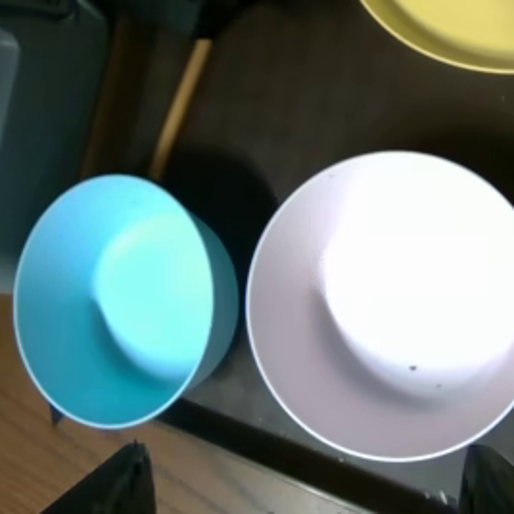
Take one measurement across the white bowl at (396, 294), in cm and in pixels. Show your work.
Physical size ≈ 12.0 cm
Edge pixels: (397, 152), (397, 461)
Size in the image = 461 - 152 = 309 px
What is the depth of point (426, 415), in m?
0.262
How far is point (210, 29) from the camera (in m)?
0.248
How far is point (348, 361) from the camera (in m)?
0.287
